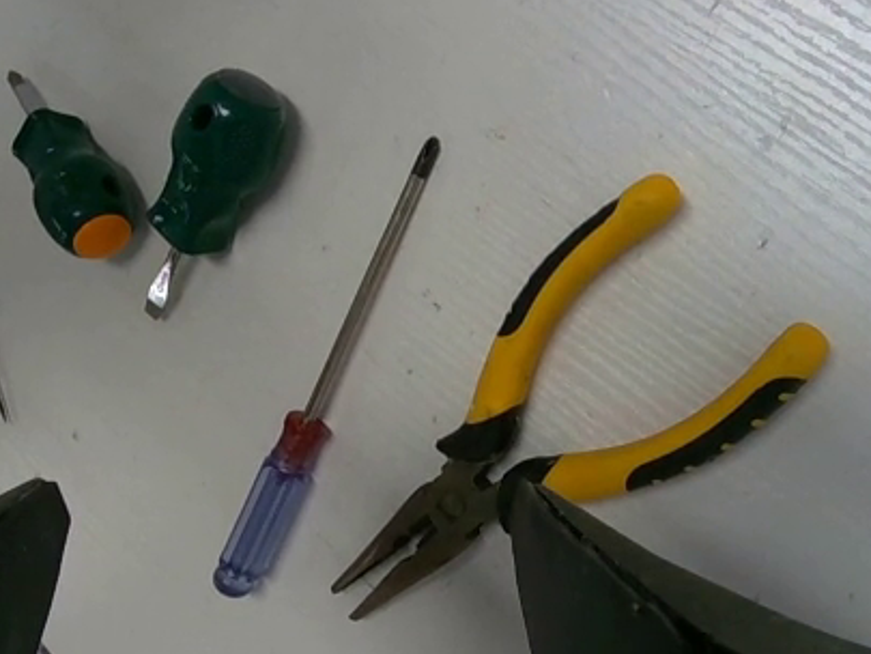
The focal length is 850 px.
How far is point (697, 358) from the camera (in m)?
0.221
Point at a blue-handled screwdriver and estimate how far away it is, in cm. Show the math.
Pixel: (272, 508)
Edges: (231, 595), (438, 141)
Size in pixels = sqrt((438 - 231)^2 + (595 - 141)^2) = 499 px
True size: about 17.0 cm
Distance from the camera = focal length * true size / size in pixels = 850 * 17.0 / 499 = 29.0 cm
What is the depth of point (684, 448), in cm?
21.2
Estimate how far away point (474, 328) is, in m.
0.254
